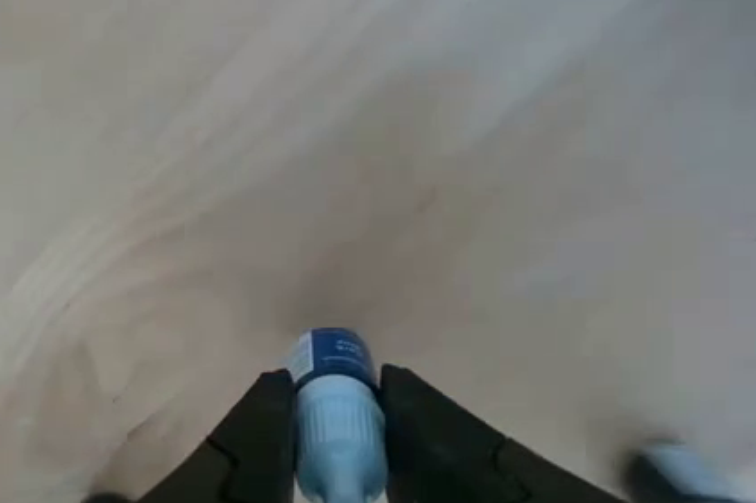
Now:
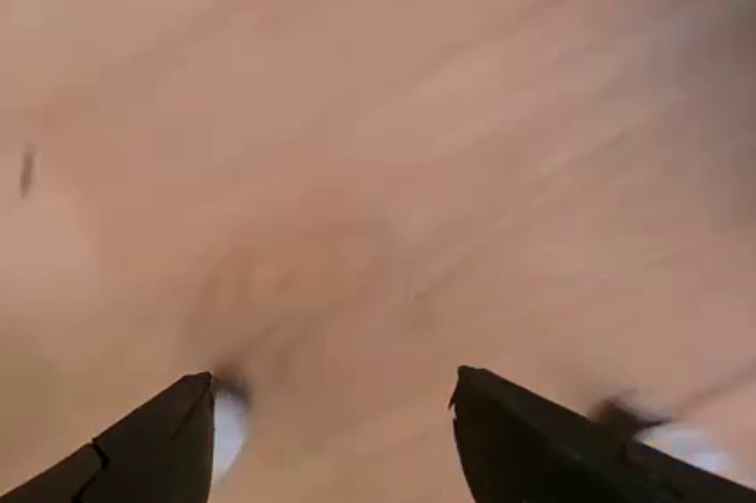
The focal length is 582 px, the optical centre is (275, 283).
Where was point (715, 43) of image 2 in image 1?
out of view
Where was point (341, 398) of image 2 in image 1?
hidden
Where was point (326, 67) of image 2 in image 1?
[112, 31]
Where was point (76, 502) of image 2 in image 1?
on the gripper
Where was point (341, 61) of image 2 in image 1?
[131, 16]
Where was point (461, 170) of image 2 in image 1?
[359, 140]
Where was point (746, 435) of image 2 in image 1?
out of view
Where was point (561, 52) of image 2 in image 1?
out of view
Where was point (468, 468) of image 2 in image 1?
on the gripper
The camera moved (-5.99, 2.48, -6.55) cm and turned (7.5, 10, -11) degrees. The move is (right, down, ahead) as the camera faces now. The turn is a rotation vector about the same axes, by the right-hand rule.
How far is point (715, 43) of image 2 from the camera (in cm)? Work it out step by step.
Match in image 1: out of view, so can't triangulate
Estimated depth: about 18.2 cm
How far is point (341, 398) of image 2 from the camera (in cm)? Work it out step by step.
Match in image 1: hidden, so can't triangulate
Estimated depth: about 19.8 cm
